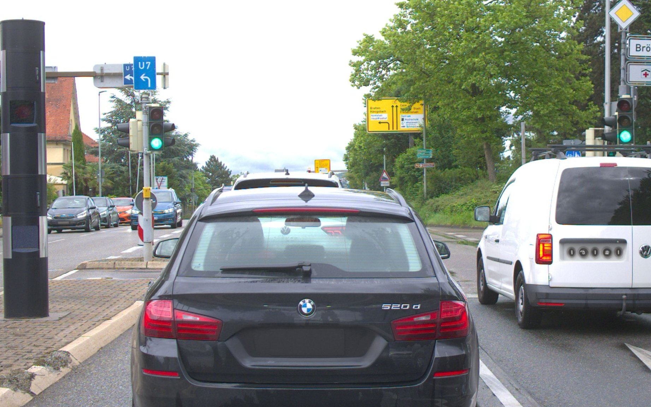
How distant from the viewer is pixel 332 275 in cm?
639

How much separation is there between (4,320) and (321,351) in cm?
743

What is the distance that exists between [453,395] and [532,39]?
48422 mm

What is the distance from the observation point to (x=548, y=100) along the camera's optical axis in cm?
5381

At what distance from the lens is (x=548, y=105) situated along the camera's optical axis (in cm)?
5380

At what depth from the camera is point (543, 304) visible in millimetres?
12125

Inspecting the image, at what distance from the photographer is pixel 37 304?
1229 cm

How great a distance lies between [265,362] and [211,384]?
0.28 meters

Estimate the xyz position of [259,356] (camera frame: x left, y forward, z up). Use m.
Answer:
(0.30, 5.43, -0.68)

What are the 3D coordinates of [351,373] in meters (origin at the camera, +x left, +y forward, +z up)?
(-0.12, 5.58, -0.78)

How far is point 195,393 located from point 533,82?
1943 inches

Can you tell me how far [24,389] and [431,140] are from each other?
5771 cm

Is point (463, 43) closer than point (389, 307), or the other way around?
point (389, 307)

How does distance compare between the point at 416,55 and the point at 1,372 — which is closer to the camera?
the point at 1,372

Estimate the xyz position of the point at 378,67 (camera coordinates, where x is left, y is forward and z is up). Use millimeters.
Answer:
(-2539, 57407, 6422)

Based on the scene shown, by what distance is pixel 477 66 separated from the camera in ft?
178

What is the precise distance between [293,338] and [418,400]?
643mm

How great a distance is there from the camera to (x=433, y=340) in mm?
5615

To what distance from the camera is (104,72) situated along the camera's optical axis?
41719 mm

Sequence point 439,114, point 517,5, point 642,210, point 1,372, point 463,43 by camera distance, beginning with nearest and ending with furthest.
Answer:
point 1,372 → point 642,210 → point 463,43 → point 517,5 → point 439,114

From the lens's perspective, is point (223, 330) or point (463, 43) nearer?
point (223, 330)

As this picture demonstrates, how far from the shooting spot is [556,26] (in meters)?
51.5

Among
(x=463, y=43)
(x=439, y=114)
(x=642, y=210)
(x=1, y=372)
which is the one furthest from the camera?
(x=439, y=114)
